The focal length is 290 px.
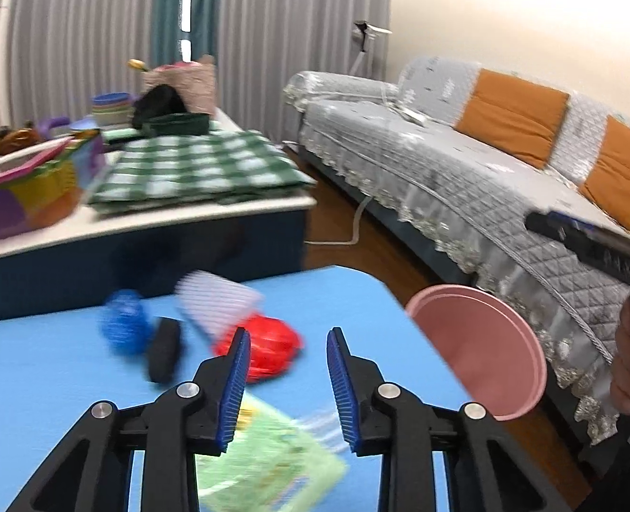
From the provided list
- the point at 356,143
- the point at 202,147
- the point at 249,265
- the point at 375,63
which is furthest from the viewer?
the point at 375,63

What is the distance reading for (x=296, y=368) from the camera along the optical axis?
26.6 cm

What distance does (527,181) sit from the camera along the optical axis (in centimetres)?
62.9

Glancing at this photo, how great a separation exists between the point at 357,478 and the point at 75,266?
35.2cm

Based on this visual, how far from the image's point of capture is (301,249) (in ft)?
1.201

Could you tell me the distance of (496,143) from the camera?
100.7 centimetres

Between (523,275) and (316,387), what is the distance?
1.904 feet

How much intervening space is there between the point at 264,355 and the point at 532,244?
0.614m

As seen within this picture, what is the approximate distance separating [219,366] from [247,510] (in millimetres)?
149

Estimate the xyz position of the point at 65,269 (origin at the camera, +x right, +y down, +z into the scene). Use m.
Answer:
(-0.280, 0.013, 0.240)

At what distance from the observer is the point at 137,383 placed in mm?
219

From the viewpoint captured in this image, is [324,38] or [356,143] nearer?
[356,143]

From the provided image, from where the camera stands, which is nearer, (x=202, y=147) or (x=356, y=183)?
(x=202, y=147)

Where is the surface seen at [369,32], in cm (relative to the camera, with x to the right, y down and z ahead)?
(43.3, -161.6, 163.9)

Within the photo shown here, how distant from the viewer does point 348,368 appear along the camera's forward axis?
0.088 m

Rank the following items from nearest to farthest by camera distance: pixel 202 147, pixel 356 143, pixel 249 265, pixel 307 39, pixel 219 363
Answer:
1. pixel 219 363
2. pixel 249 265
3. pixel 202 147
4. pixel 356 143
5. pixel 307 39

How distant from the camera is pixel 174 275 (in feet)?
1.012

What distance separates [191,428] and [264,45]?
222.6 centimetres

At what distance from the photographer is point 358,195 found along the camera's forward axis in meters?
1.213

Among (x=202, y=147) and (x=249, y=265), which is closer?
(x=249, y=265)

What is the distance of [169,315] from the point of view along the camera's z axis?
0.294 m

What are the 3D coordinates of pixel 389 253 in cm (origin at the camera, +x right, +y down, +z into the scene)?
(26.6, -0.9, 101.7)

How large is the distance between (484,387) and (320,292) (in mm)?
392
